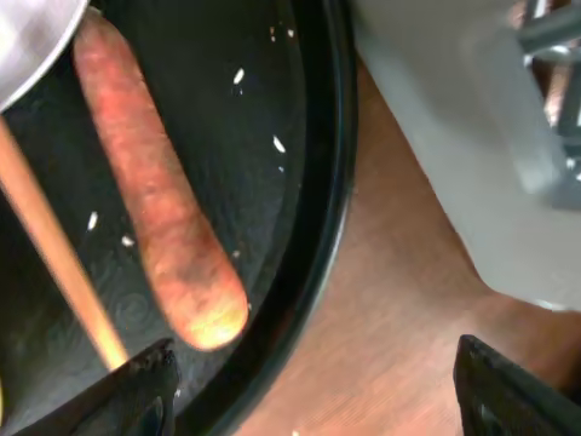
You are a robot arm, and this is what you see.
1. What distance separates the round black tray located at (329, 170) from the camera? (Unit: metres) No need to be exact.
0.16
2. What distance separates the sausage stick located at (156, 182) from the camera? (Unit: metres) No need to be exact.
0.14
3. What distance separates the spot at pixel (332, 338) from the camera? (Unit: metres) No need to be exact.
0.19
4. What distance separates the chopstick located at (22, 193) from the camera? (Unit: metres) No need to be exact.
0.12
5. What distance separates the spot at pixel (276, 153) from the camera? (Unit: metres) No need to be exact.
0.16
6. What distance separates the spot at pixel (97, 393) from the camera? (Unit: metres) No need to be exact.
0.07
